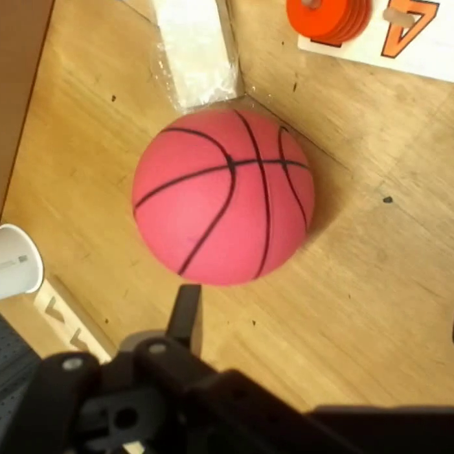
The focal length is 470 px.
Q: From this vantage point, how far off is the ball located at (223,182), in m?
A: 0.256 metres
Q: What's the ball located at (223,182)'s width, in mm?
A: 109 millimetres
